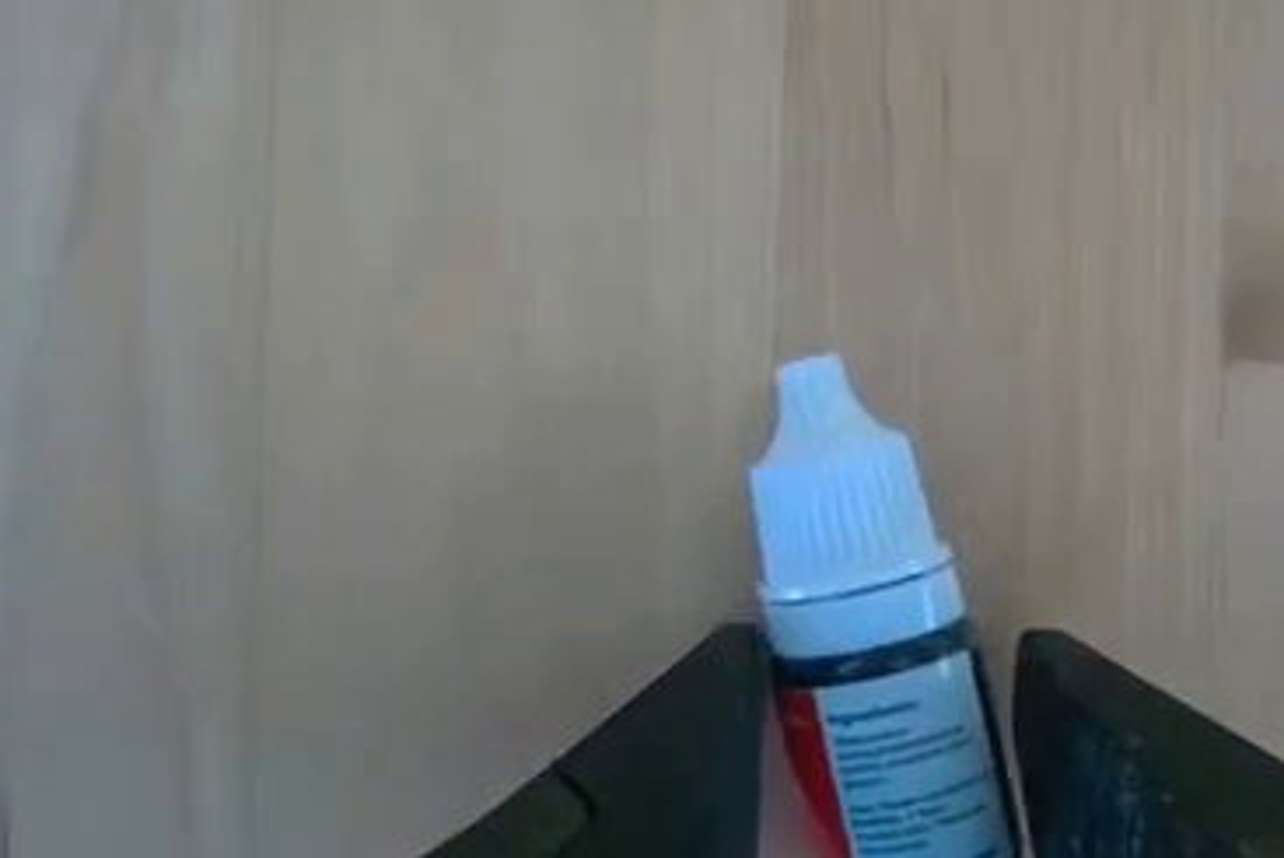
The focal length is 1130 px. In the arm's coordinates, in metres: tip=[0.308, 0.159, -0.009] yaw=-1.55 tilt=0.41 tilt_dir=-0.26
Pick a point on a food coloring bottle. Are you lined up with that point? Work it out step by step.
Food coloring bottle: pixel (872, 723)
Spot straight below the gripper: (889, 699)
Error right in the picture ≈ -0.005 m
Error up in the picture ≈ 0.000 m
Picture right, in the arm's axes = (cos(yaw), sin(yaw)) = (cos(-1.55), sin(-1.55)) = (0.021, -1.000)
Picture up, in the arm's axes = (-sin(yaw), cos(yaw)) = (1.000, 0.021)
Move = error right · picture right + error up · picture up = -0.005 · (0.021, -1.000) + 0.000 · (1.000, 0.021) = (0.000, 0.005) m
Target = tip + move = (0.308, 0.159) + (0.000, 0.005) = (0.308, 0.164) m
Length of the move = √(0.000² + 0.005²) = 0.005 m
Lined up (within 0.02 m)? 0.005 < 0.02, so yes
